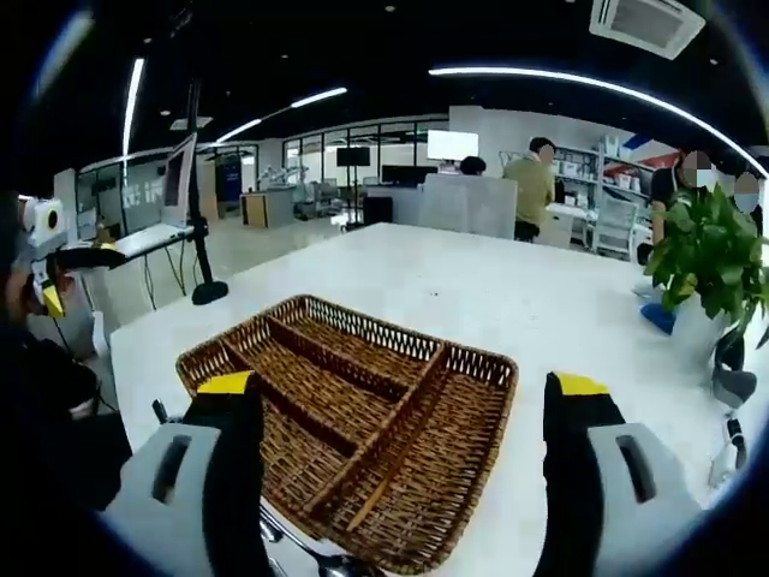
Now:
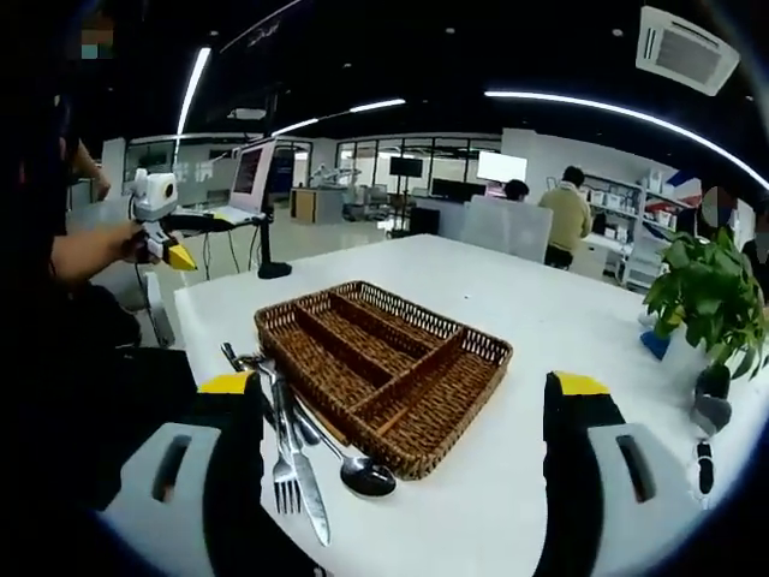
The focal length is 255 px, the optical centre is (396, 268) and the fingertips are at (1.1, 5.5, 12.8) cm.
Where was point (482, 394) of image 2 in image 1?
[494, 445]
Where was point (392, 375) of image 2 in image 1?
[355, 442]
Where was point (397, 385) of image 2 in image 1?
[368, 452]
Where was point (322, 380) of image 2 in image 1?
[267, 447]
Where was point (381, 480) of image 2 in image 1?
out of view
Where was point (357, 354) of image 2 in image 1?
[303, 411]
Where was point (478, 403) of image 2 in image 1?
[492, 458]
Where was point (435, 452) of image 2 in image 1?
[446, 546]
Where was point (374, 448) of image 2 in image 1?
[355, 549]
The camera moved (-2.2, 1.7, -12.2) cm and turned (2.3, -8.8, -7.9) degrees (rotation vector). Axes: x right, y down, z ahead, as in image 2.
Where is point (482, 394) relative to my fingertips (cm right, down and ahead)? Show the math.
Match in image 1: (494, 445)
Lens distortion: too large to triangulate
Estimated depth ~ 25.7 cm
Right of the camera ~ 9.9 cm
Down from the camera ~ 14.6 cm
Offset = (right, down, depth) - fingertips = (9.9, 14.6, 25.7) - (1.1, 5.5, 12.8) = (8.8, 9.1, 12.9) cm
Between the fingers? no
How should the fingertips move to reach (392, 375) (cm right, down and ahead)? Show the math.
Match in image 1: (355, 442)
Lens distortion: too large to triangulate
Estimated depth ~ 29.3 cm
Right of the camera ~ -0.6 cm
Down from the camera ~ 13.1 cm
Offset = (right, down, depth) - fingertips = (-0.6, 13.1, 29.3) - (1.1, 5.5, 12.8) = (-1.7, 7.6, 16.5) cm
Between the fingers? no
